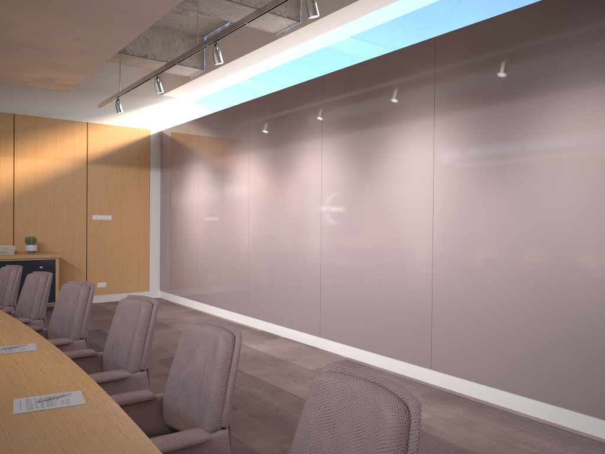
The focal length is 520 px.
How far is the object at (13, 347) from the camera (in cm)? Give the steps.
Endpoints: (0, 348), (26, 345)
Actual size ≈ 13.9 cm
Size in pixels = √((26 − 0)² + (348 − 345)²) = 26 px
Depth = focal length × actual size ÷ size in pixels = 520 × 13.9 ÷ 26 = 278.0 cm
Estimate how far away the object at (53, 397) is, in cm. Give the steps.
Endpoints: (36, 401), (71, 393)
Actual size ≈ 13.2 cm
Size in pixels = √((71 − 36)² + (401 − 393)²) = 36 px
Depth = focal length × actual size ÷ size in pixels = 520 × 13.2 ÷ 36 = 190.7 cm
